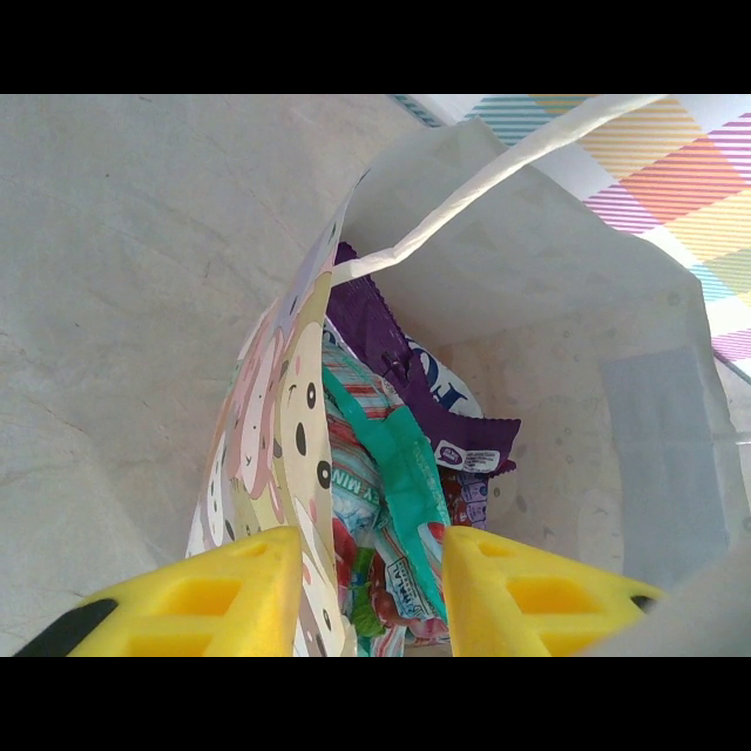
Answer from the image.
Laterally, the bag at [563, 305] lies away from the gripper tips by 3.6 inches right.
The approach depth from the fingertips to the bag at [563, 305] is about 5.6 inches.
